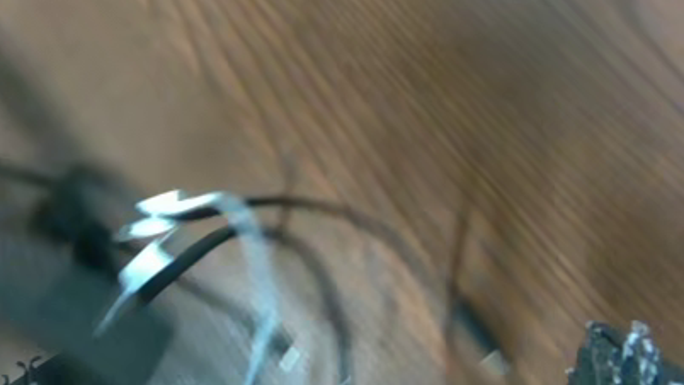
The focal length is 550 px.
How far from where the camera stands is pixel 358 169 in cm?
33.6

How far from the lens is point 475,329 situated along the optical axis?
0.30 meters

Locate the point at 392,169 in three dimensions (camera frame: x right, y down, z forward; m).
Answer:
(0.030, -0.014, 0.333)

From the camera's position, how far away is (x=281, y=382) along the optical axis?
0.31 m

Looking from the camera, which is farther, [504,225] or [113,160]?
[113,160]

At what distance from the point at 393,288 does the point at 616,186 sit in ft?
0.45

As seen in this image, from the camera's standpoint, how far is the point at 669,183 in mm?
304

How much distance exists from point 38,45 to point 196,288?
0.23 metres

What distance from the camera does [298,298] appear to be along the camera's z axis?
1.047ft

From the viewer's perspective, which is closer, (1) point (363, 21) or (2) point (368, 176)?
(2) point (368, 176)

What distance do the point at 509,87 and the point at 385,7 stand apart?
0.10m

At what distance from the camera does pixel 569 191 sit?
312 mm

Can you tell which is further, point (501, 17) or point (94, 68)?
point (94, 68)

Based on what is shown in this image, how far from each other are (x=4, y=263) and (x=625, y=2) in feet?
1.41

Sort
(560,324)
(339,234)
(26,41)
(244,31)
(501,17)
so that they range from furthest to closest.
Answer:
(26,41), (244,31), (501,17), (339,234), (560,324)

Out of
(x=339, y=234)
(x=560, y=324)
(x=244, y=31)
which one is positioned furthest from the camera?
(x=244, y=31)

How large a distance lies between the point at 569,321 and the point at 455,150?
0.11 m

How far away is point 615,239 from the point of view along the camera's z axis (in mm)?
301

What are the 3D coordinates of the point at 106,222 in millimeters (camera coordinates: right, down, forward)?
(-152, 19, 354)

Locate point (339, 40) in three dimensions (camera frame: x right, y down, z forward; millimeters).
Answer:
(-2, -101, 365)

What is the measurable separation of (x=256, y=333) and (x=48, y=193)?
17.6 centimetres

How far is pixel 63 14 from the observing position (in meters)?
0.41

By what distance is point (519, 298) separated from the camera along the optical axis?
11.80 inches
